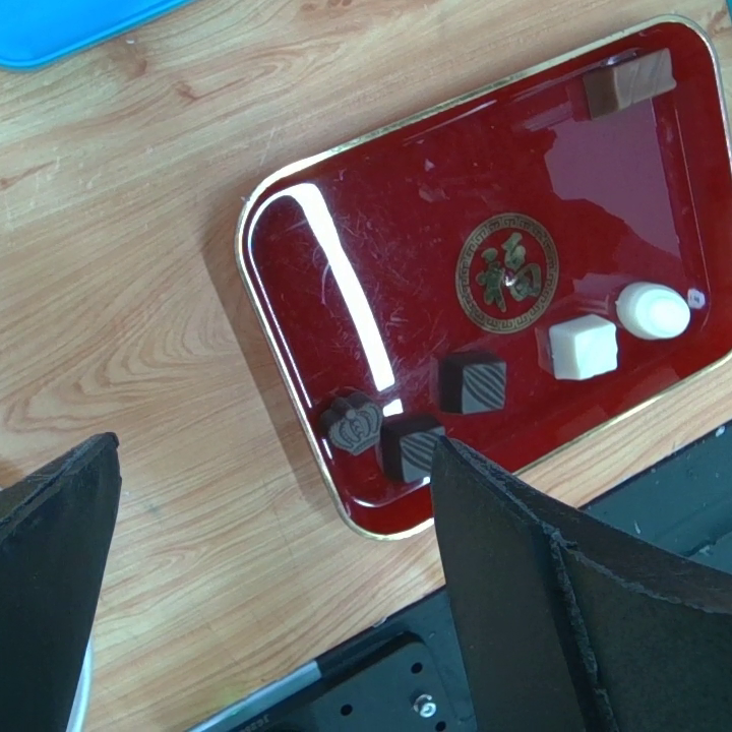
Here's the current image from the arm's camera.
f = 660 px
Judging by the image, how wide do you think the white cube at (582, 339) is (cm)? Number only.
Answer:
3.0
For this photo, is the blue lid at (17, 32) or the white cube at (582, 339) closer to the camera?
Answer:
blue lid
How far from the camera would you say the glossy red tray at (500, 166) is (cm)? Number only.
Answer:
29.4
